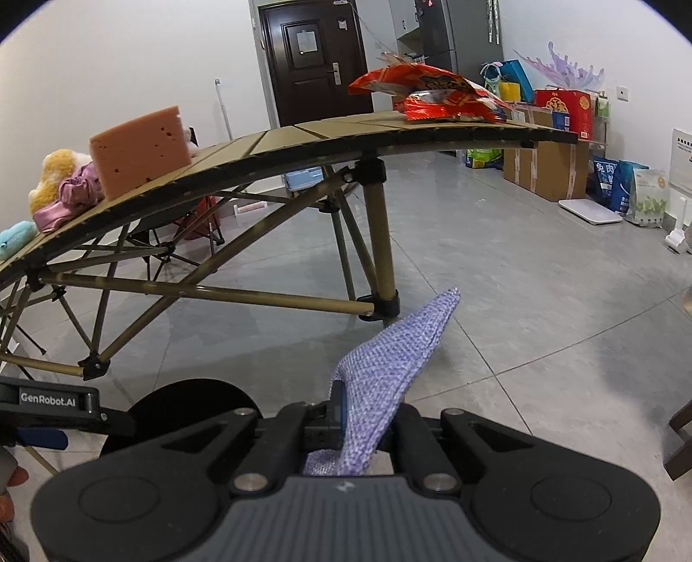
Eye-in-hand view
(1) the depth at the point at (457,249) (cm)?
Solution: 108.3 cm
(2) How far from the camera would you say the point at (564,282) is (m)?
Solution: 0.838 m
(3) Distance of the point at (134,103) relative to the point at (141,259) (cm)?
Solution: 97.4 cm
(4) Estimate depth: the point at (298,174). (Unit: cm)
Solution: 180.6 cm
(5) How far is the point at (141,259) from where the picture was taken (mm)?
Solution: 1558 mm
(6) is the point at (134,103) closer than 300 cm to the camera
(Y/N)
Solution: Y
